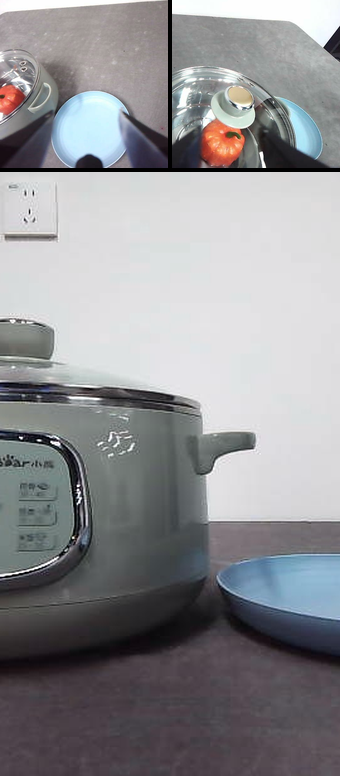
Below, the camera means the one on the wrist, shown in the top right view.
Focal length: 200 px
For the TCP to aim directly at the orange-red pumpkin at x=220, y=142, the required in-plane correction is 0.016 m left and 0.117 m down.
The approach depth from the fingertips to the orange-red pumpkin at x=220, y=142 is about 0.155 m.
